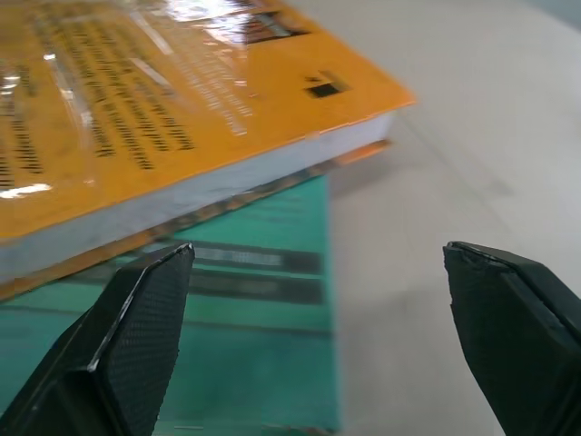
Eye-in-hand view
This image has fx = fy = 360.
Looking through the camera, the point at [311, 346] is about 11.7 cm away.
Between the point at [527, 419] and the point at [49, 193], the more distant from the lens is the point at [49, 193].
The range from the camera to the point at [140, 145] is 14.8 cm.
Measured from the camera, the farther of the point at [135, 381] and the point at [235, 123] is the point at [235, 123].
The distance from the camera to the point at [319, 342] is 11.9 cm.
Taking depth into account, the point at [311, 346] and the point at [49, 193] are 10.6 cm apart.
